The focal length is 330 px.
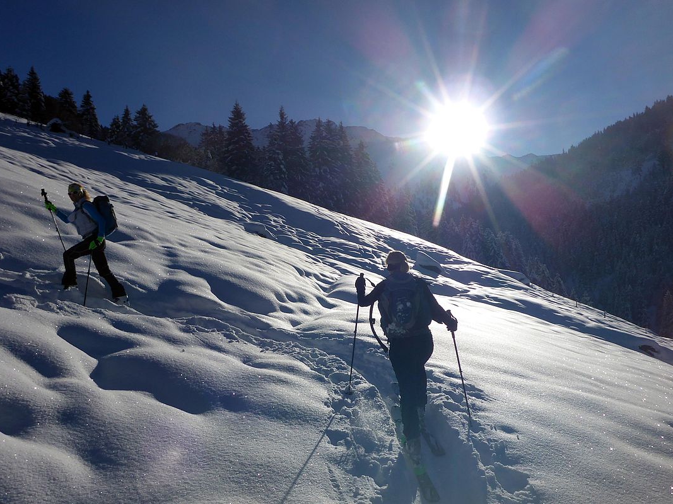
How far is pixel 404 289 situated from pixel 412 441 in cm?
155

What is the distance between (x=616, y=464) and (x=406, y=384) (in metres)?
1.95

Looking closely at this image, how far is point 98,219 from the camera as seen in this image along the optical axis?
5246 mm

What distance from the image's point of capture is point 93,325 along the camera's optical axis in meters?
4.27

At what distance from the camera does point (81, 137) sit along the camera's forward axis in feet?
80.6

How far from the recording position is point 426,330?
3773 millimetres

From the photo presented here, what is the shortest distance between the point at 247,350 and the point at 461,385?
2882 mm

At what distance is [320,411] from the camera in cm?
350

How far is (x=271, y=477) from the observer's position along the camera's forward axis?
251 cm

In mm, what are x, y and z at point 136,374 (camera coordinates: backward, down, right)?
(-3506, 1275, -2073)

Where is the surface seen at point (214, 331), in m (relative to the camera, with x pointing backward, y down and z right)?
(-5.04, 1.20, -1.82)

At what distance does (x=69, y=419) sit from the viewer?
265 centimetres

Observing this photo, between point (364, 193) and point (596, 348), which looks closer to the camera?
point (596, 348)

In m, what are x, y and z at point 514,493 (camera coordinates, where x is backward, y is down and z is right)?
(-2.68, 1.98, 1.46)

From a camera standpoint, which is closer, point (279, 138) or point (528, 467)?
point (528, 467)

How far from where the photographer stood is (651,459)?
120 inches

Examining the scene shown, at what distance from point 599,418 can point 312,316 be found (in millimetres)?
4821

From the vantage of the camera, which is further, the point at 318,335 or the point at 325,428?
the point at 318,335

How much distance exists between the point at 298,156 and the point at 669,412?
38212 millimetres

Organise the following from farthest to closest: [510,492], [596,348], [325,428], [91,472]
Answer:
[596,348] > [325,428] > [510,492] > [91,472]

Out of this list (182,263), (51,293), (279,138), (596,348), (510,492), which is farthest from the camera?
(279,138)

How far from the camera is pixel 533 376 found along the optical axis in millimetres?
4873

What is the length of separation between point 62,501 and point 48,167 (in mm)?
16665
